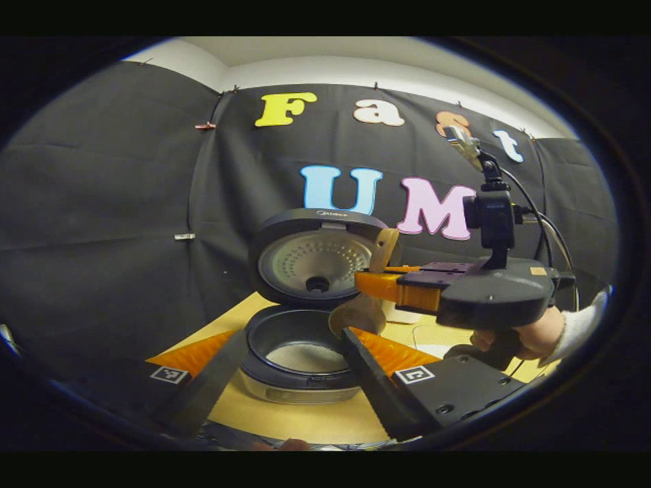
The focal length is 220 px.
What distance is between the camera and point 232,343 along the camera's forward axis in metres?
0.115

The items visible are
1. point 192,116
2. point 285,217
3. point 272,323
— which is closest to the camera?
point 285,217

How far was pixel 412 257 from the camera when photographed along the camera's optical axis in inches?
35.77

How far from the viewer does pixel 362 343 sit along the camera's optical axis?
0.121 meters

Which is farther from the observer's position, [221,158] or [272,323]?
[221,158]

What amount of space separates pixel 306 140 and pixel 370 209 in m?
0.438

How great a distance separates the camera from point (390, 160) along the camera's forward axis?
838 mm

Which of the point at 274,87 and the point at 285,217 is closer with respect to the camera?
the point at 285,217

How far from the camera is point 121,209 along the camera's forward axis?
0.526 m

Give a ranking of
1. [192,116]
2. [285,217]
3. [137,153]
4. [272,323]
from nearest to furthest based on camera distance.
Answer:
1. [285,217]
2. [272,323]
3. [137,153]
4. [192,116]

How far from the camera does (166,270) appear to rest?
2.602ft

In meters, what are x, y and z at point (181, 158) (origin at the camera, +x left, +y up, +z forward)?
(0.637, 0.455, 0.749)

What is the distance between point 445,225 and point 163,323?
1.436 m

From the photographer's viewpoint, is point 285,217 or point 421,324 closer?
point 285,217

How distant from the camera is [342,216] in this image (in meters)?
0.278

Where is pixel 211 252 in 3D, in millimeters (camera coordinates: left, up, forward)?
(557, -47, 957)

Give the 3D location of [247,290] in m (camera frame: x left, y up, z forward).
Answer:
(0.386, -0.265, 1.002)

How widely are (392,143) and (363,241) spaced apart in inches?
29.86

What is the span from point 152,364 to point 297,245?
10.60 inches

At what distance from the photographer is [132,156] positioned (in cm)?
50.7

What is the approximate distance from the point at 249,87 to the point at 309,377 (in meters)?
1.330

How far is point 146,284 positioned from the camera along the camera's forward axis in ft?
2.230

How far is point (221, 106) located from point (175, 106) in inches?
10.89
